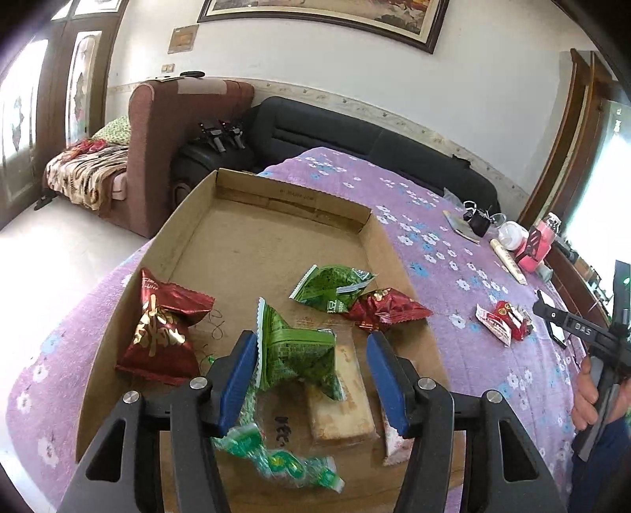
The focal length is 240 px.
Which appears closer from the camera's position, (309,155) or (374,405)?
(374,405)

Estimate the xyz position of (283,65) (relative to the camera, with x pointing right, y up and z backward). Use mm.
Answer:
(-209, 1513, -1282)

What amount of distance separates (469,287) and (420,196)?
348 mm

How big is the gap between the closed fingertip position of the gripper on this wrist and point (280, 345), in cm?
2.4

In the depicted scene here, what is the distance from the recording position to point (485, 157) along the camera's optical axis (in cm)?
131.8

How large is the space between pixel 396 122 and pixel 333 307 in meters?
1.708

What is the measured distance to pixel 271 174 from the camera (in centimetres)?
38.6

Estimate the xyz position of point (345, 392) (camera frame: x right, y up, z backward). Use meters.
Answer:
(0.020, -0.073, -0.134)

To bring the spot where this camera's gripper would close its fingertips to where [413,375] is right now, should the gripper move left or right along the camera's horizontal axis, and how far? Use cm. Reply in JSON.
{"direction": "right", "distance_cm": 3.8}

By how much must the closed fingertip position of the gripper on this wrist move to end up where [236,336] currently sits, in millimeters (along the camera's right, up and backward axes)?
(-50, -8, -22)

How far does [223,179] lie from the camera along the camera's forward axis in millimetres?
255

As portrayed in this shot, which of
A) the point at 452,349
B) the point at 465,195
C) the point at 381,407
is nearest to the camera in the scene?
the point at 381,407

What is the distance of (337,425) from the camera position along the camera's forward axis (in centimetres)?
11.7

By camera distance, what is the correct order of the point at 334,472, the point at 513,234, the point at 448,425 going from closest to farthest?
the point at 448,425, the point at 334,472, the point at 513,234

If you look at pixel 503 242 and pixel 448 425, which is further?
pixel 503 242

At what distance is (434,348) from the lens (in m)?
0.155

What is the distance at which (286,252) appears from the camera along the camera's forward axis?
0.236 metres

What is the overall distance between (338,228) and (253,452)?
268 millimetres

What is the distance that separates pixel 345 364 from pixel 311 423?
4.6 cm

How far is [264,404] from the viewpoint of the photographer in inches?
4.90

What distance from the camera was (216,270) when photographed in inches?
7.51

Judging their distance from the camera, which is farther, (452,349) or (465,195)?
(465,195)

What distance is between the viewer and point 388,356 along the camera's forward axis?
9.0 centimetres

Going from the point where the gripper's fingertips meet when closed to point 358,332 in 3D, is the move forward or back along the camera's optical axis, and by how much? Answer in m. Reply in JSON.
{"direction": "forward", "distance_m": 0.055}

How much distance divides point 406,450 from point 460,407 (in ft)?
0.280

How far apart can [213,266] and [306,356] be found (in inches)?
4.68

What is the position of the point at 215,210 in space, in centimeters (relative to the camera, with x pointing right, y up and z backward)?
(-10.8, 6.8, -24.9)
